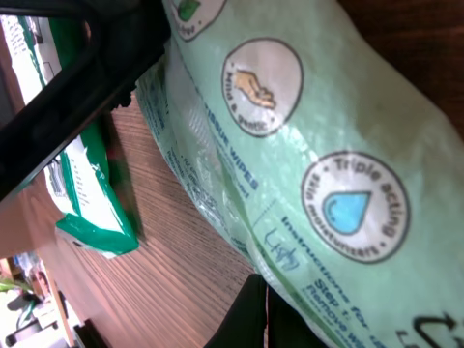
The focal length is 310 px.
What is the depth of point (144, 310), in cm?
22.2
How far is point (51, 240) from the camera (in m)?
0.466
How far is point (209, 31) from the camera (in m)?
0.062
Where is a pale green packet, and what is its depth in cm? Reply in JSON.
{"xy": [398, 247], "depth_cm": 5.1}
